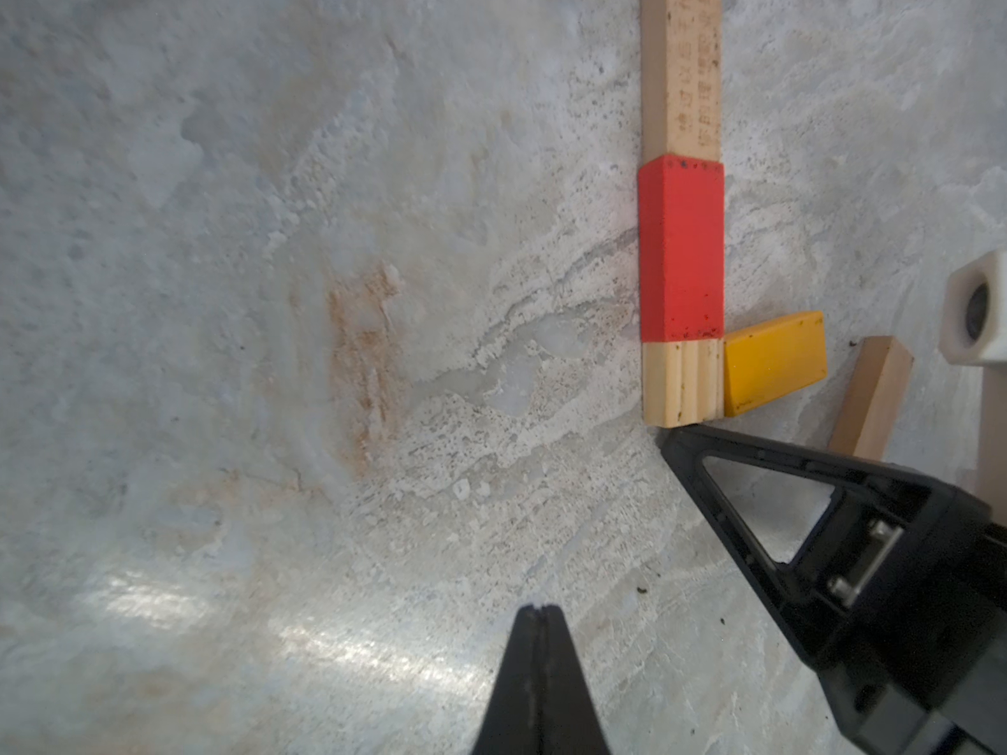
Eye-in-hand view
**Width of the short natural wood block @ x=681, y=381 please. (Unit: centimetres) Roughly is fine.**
3 cm.

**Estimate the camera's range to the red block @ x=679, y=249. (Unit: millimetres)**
153 mm.

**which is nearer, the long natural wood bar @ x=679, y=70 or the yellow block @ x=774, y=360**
The long natural wood bar.

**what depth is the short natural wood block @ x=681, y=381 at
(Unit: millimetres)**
158 mm.

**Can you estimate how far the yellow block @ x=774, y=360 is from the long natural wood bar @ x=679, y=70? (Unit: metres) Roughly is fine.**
0.11 m.

